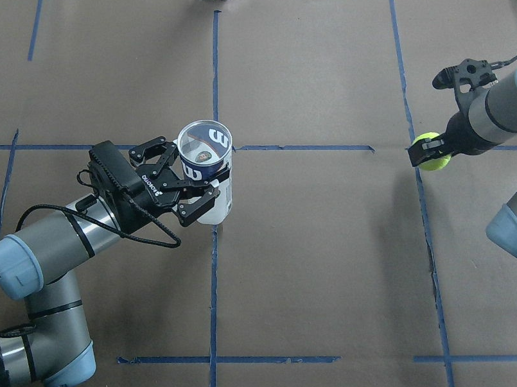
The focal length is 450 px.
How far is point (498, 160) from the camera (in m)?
0.892
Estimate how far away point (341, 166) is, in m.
0.886
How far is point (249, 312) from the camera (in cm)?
78.4
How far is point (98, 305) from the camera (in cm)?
78.8
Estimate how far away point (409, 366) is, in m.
0.756
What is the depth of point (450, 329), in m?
0.777
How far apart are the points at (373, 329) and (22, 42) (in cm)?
92.5
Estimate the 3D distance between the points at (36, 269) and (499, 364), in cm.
75.1
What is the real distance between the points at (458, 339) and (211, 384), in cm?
42.8
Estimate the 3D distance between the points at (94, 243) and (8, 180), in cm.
40.0
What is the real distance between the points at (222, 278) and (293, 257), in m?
0.136
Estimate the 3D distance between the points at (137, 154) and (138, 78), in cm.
36.5
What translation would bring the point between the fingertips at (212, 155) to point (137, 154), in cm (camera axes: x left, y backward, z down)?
10.8, 2.6, 0.2
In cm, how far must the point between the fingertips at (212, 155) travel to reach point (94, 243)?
21.8
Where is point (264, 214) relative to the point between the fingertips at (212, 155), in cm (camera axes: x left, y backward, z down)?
-9.3, -17.6, 9.4
